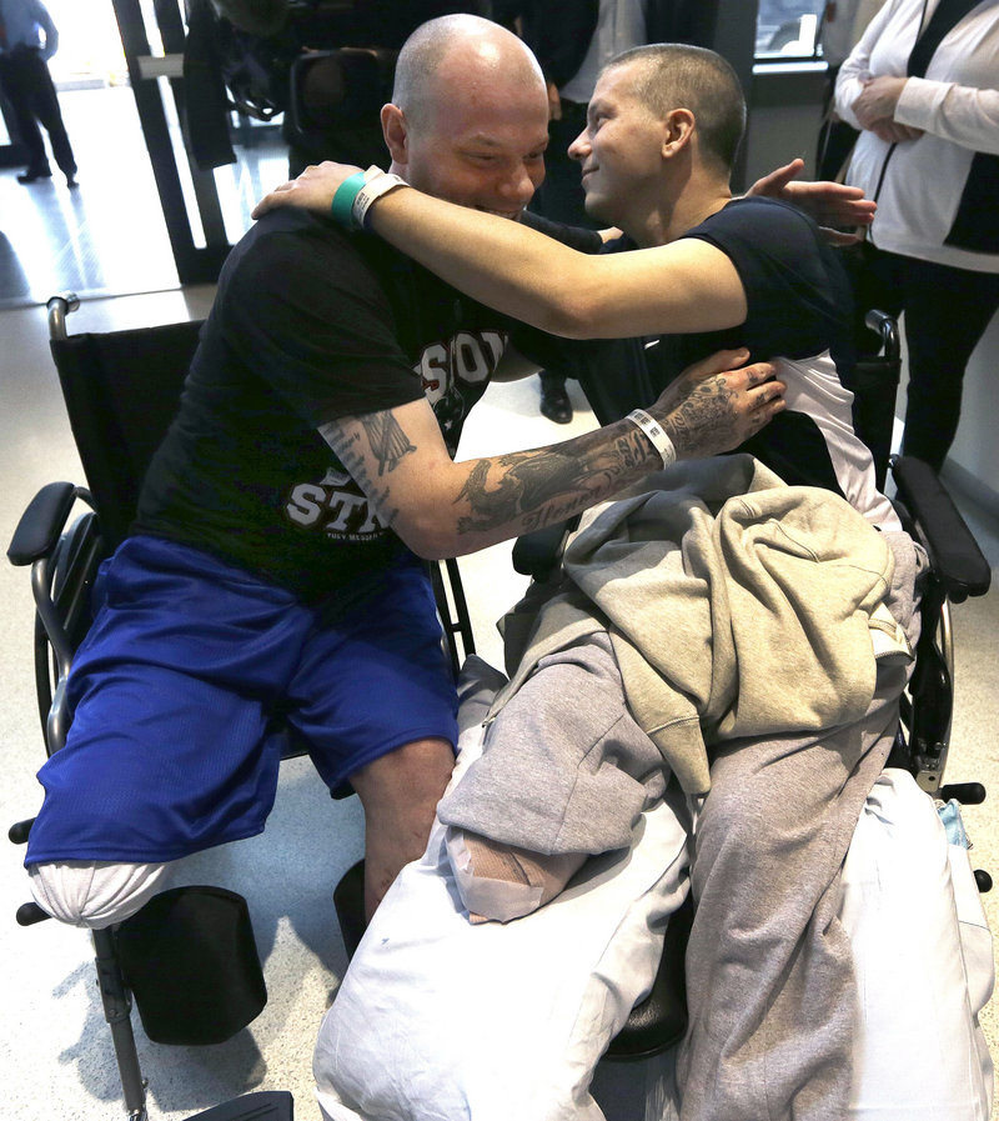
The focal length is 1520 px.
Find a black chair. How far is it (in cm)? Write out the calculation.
Pixel: (928, 671)
Edges: (648, 1056), (893, 321)
Size in the image = √((893 − 648)² + (1056 − 321)²) = 775 px
Real size ≈ 89.6 cm
Distance = focal length × real size ÷ size in the image = 1520 × 89.6 ÷ 775 = 175.7 cm
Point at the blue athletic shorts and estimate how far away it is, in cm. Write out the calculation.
Pixel: (227, 699)
Edges: (40, 774), (437, 620)
Size in the image = √((437 − 40)² + (774 − 620)²) = 426 px
Real size ≈ 49.7 cm
Distance = focal length × real size ÷ size in the image = 1520 × 49.7 ÷ 426 = 177.3 cm
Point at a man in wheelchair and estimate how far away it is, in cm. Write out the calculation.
Pixel: (325, 516)
Edges: (106, 922), (543, 91)
Size in the image = √((543 − 106)² + (922 − 91)²) = 939 px
Real size ≈ 107.0 cm
Distance = focal length × real size ÷ size in the image = 1520 × 107.0 ÷ 939 = 173.2 cm
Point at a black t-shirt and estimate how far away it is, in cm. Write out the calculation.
Pixel: (301, 379)
Edges: (207, 551), (402, 255)
Size in the image = √((402 − 207)² + (551 − 255)²) = 354 px
Real size ≈ 41.7 cm
Distance = focal length × real size ÷ size in the image = 1520 × 41.7 ÷ 354 = 179.1 cm
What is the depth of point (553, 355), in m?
1.946
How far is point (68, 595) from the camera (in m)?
1.891
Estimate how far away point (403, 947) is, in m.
1.528
